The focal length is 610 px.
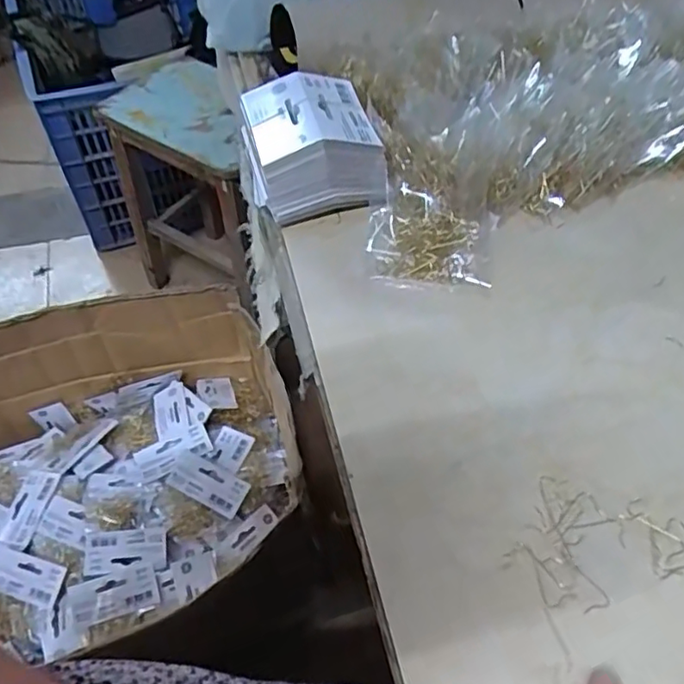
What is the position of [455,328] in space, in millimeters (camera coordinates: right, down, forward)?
(81, -9, 435)

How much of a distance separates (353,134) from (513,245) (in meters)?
0.155

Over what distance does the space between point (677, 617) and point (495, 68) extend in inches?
17.93

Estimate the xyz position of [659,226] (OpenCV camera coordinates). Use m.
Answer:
(0.264, -0.096, 0.509)

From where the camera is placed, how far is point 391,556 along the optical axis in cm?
34.3

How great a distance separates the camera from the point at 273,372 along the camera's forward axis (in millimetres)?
740

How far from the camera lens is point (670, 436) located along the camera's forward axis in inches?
15.13

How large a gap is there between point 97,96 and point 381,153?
0.997 m

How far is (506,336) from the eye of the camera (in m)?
0.434

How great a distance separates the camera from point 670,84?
54.3 cm

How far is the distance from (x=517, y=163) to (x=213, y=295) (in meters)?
0.469

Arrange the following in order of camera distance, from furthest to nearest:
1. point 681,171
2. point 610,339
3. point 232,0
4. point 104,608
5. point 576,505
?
point 104,608 → point 232,0 → point 681,171 → point 610,339 → point 576,505

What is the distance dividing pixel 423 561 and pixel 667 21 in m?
0.580

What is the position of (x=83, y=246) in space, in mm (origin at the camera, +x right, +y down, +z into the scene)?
(-645, -238, 1532)

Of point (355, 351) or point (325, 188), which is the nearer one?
point (355, 351)

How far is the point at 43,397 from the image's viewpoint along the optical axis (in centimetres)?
90.9

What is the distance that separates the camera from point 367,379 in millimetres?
406

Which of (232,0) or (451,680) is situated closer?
(451,680)

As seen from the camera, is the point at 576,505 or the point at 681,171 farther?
the point at 681,171

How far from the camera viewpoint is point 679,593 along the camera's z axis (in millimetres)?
328

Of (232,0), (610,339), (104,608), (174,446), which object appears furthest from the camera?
(174,446)

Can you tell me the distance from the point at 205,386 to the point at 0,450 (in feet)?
1.019

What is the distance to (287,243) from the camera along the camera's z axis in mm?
494
